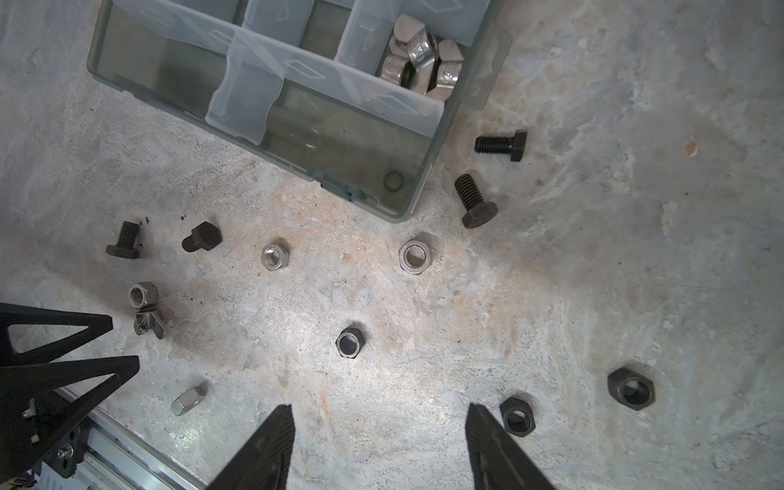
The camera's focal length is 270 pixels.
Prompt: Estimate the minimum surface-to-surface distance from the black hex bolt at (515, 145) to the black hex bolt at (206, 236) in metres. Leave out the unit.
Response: 0.233

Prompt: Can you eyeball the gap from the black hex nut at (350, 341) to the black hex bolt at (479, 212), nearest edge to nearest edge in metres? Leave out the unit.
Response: 0.113

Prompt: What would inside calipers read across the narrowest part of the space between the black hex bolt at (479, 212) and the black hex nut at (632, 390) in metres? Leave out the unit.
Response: 0.126

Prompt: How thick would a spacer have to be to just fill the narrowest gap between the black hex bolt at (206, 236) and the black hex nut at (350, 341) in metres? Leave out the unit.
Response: 0.140

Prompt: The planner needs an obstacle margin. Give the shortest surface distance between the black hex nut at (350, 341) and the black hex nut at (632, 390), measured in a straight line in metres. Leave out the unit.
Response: 0.173

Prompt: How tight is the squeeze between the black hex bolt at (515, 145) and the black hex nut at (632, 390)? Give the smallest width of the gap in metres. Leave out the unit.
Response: 0.147

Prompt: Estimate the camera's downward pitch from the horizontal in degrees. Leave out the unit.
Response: 79

